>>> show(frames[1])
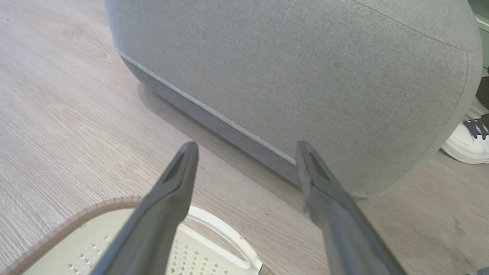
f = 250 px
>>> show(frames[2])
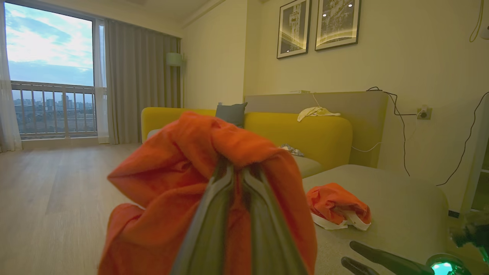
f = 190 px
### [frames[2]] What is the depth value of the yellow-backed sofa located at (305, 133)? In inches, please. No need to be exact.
It's roughly 59 inches from the lens.

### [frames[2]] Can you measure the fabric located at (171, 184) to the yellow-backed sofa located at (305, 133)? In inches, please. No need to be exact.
Around 59 inches.

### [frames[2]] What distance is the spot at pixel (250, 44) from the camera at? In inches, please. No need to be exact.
About 97 inches.

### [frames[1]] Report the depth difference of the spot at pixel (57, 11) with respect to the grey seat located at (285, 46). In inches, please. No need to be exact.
The spot at pixel (57, 11) is 18 inches farther back.

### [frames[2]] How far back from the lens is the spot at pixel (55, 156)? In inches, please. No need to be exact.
Close to 90 inches.

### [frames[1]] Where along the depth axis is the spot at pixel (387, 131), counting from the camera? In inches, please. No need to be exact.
It's 10 inches away.

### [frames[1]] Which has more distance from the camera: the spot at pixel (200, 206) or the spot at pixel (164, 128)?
The spot at pixel (164, 128) is further.

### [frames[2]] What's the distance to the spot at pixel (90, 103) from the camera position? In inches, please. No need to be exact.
Its depth is about 121 inches.

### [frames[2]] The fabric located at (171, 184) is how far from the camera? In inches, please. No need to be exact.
It's roughly 4 inches from the lens.

